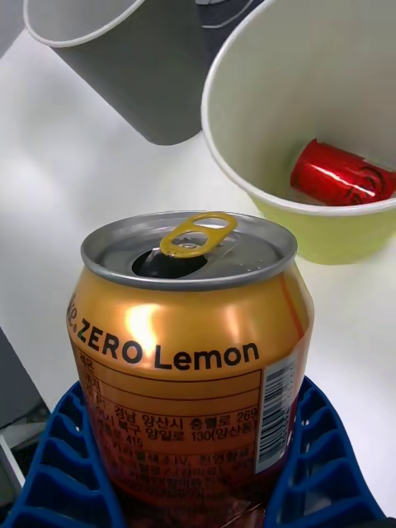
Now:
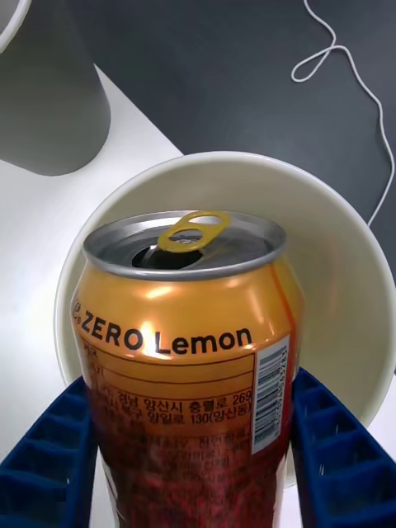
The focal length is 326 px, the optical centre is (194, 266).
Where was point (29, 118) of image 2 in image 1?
[170, 63]
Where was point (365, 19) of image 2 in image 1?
out of view
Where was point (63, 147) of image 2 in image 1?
[190, 106]
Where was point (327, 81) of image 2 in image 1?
out of view
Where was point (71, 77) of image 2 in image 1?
[197, 36]
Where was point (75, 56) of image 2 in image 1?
[200, 20]
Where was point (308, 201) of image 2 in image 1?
out of view
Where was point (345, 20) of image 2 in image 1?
out of view
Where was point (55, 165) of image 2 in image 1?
[182, 129]
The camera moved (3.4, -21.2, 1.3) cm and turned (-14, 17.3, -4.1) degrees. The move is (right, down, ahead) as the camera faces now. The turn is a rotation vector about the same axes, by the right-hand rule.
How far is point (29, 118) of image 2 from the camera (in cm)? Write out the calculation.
In image 1: (170, 63)
Lens distortion: small
Corrected for the turn = (170, 63) rotated by (14, -17.3, 4.1) degrees = (70, -99)
Shift in y = -99 - 118 = -217 px
Pixels from centre = -99 - 266 = -365 px
Depth = (focal length * move down - pixels from centre * move ahead) / shift = (326 * (-21.2) - (-365) * 1.3) / (-217) = (-6911.2 - (-474.5)) / (-217) = -6436.7 / (-217) = 29.7 cm
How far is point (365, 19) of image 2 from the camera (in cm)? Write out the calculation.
In image 1: out of view, so can't triangulate
Depth by eye ≈ 48.9 cm
